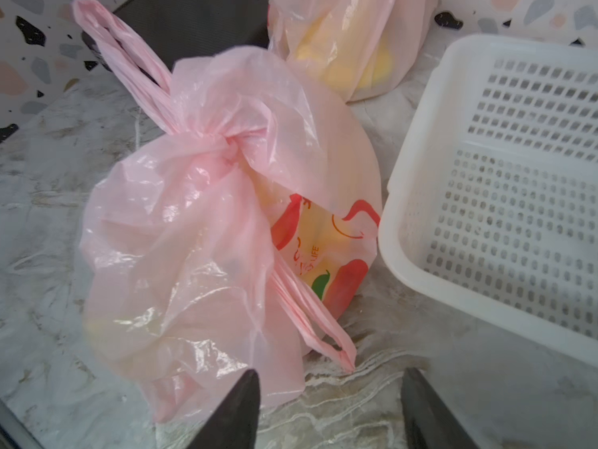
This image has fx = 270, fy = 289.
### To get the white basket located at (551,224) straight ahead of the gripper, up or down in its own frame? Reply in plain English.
Move down.

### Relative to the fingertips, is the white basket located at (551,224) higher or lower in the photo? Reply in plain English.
In the photo, the white basket located at (551,224) appears higher than the fingertips.

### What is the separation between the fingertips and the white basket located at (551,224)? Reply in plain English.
30.2 centimeters in a straight line.

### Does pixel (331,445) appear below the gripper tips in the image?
Yes.

